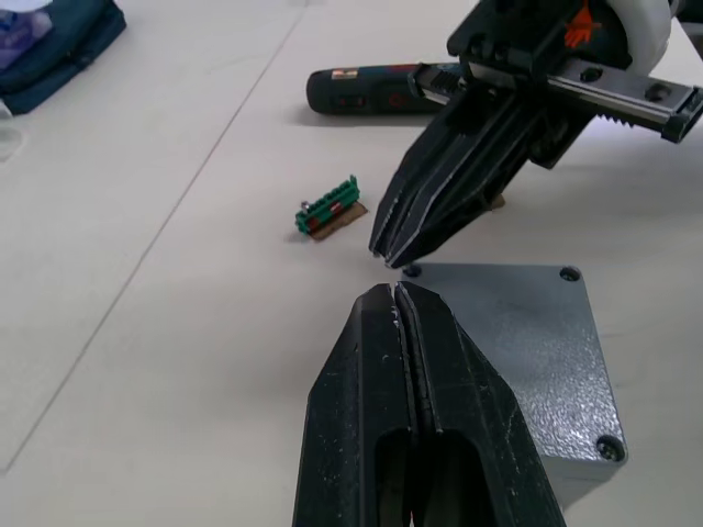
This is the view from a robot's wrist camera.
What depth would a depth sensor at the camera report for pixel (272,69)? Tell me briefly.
Maybe 41.0cm.

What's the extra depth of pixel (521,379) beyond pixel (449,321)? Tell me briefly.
5.7cm farther.

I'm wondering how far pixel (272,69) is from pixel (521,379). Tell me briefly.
About 37.9cm, straight-line.

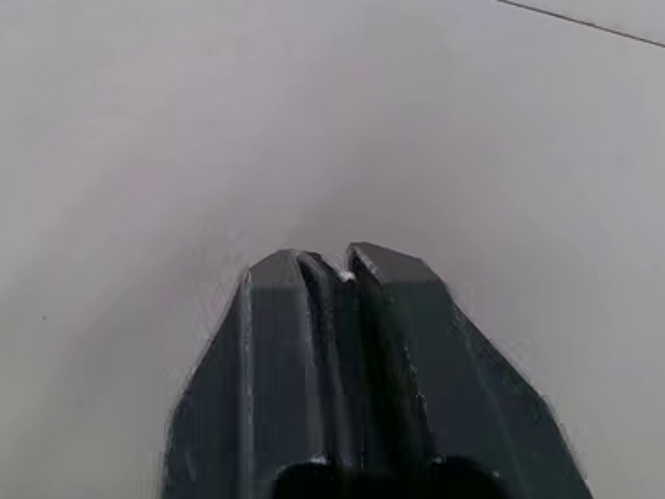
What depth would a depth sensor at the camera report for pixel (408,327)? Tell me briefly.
Maybe 6.9cm.

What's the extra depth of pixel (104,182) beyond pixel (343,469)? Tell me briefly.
6.7cm farther.

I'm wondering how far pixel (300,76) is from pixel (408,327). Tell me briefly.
About 8.6cm, straight-line.

